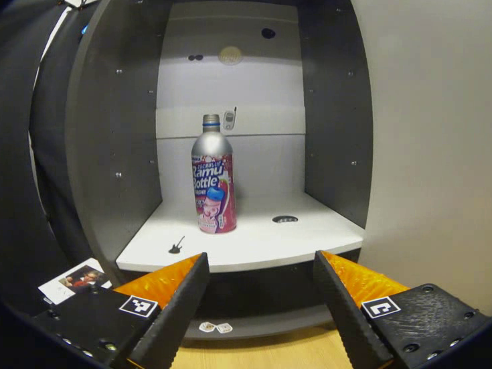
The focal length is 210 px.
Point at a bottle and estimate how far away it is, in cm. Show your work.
Position in the image: (212, 147)
Endpoints: (193, 175), (232, 173)
Apparent size = sqrt((232 - 193)**2 + (175 - 173)**2) = 39 px
True size ~ 5.7 cm
Depth = focal length * true size / apparent size = 210 * 5.7 / 39 = 30.7 cm
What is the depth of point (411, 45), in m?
0.17
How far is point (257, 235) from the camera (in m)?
0.30
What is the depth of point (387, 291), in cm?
7.9
